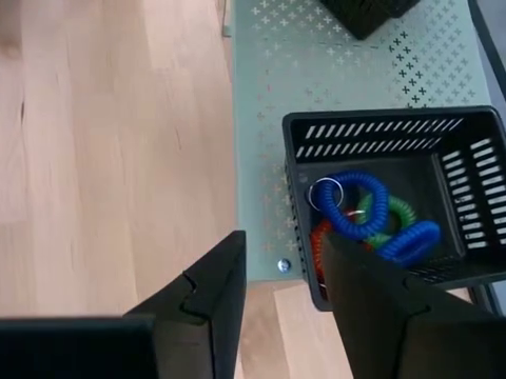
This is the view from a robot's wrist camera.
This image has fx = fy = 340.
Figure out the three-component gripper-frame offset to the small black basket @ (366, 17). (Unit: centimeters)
right 8.0, up 8.9 and forward 21.6
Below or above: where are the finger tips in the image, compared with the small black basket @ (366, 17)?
below
